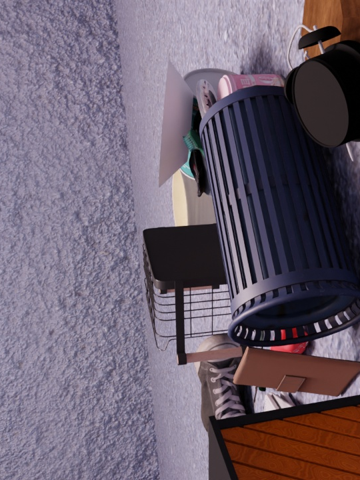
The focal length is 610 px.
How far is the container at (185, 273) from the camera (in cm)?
97.0
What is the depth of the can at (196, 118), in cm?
94.3
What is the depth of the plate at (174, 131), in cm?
84.1
